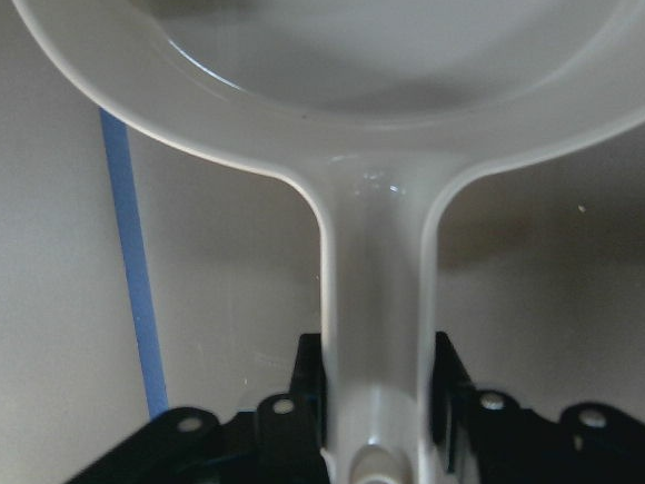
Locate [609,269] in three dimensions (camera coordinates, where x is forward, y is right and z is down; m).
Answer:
(0.190, 0.108, 0.010)

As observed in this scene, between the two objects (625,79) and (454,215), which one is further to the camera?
(454,215)

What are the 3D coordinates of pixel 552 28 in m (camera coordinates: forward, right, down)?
(0.162, 0.073, -0.068)

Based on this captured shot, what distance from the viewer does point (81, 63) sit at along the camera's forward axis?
0.143 meters

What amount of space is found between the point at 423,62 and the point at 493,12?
2.6 cm

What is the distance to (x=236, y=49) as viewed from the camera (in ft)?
0.565

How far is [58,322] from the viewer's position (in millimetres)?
222

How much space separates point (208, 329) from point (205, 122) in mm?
93

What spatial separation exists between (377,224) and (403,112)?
50 mm

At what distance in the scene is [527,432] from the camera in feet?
0.322

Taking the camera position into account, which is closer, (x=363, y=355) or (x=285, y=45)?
(x=363, y=355)

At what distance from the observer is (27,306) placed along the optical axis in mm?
222

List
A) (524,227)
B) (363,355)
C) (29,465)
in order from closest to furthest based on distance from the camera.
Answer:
(363,355), (524,227), (29,465)

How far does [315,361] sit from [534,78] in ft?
0.370

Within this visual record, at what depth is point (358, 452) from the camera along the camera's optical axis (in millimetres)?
141

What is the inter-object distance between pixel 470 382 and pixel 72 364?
0.582 ft

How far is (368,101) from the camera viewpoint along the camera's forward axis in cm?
17.2

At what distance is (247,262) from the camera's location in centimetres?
20.6

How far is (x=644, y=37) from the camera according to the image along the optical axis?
149 millimetres

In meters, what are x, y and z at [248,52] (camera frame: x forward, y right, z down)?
(0.172, -0.025, -0.063)

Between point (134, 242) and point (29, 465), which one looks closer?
point (134, 242)

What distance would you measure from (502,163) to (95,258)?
0.164m

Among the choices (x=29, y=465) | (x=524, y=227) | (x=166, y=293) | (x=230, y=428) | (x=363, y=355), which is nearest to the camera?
(x=230, y=428)
